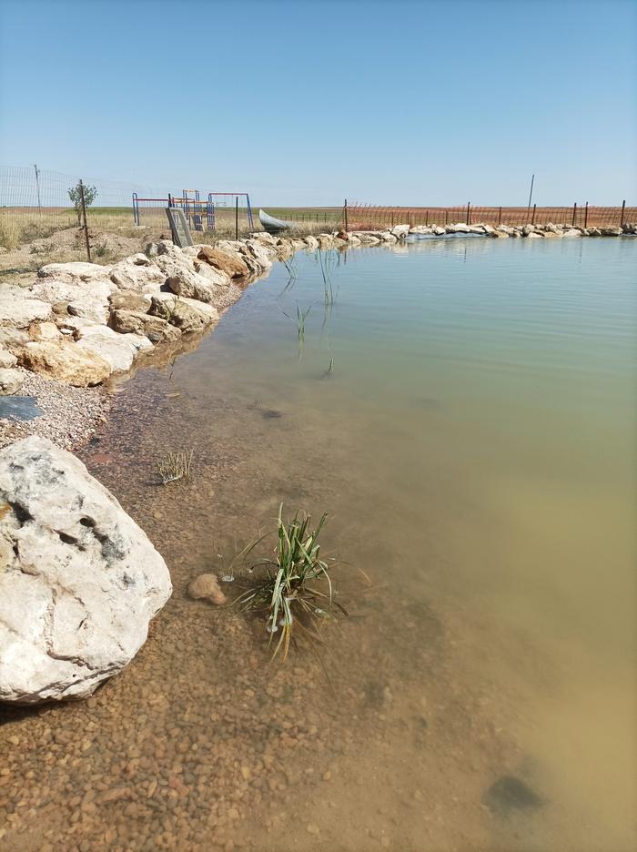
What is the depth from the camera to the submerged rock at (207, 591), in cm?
279.3
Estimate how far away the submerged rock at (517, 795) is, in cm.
186.5
